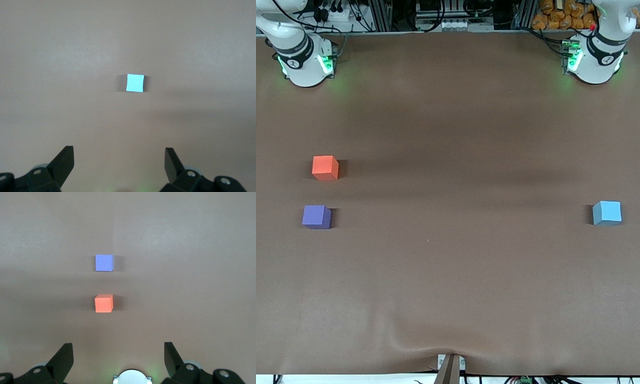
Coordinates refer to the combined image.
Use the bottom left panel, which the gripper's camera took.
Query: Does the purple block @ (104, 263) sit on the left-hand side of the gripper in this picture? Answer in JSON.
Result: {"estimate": true}
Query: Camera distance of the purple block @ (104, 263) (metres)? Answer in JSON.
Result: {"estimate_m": 0.576}
